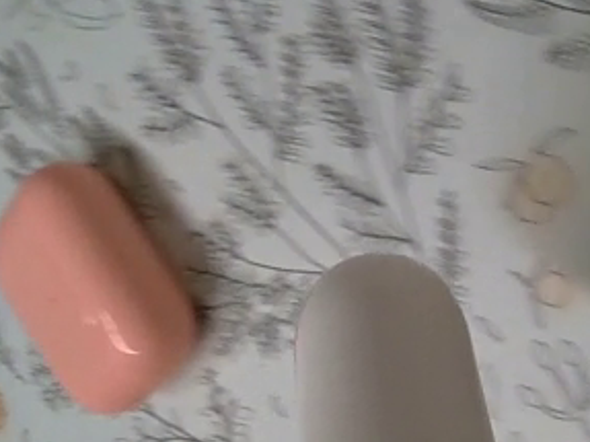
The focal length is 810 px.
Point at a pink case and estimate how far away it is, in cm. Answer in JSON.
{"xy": [101, 303], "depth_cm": 18.3}
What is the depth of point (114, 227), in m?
0.188
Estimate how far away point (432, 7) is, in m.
0.151
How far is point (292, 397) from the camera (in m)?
0.189
